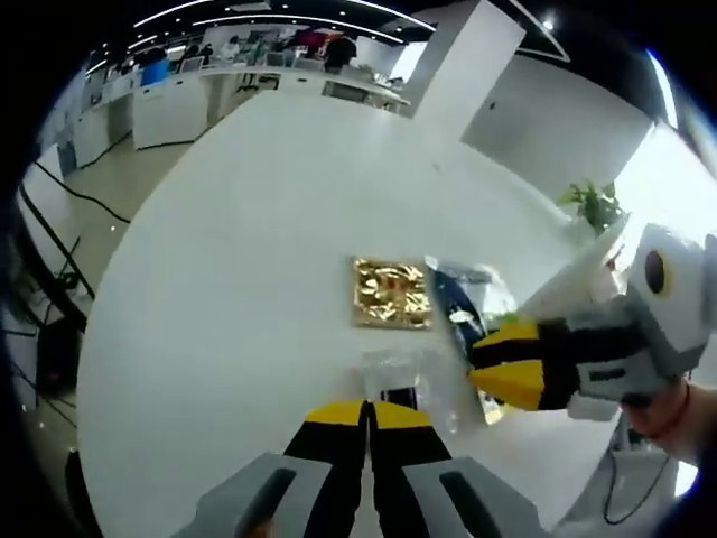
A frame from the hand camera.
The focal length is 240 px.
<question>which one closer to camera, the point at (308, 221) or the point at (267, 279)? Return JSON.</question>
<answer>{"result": "point at (267, 279)"}</answer>
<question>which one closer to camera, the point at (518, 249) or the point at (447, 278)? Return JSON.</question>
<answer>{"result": "point at (447, 278)"}</answer>
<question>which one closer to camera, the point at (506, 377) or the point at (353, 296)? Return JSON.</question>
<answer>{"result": "point at (506, 377)"}</answer>
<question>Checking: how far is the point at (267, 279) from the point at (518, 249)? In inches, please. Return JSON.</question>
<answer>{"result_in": 15.3}</answer>
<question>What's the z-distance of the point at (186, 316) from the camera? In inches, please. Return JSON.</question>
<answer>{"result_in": 4.7}</answer>
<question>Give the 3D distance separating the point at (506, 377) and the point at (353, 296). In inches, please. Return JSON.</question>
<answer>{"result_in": 4.7}</answer>
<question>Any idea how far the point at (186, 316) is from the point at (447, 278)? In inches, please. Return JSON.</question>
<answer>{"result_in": 8.7}</answer>
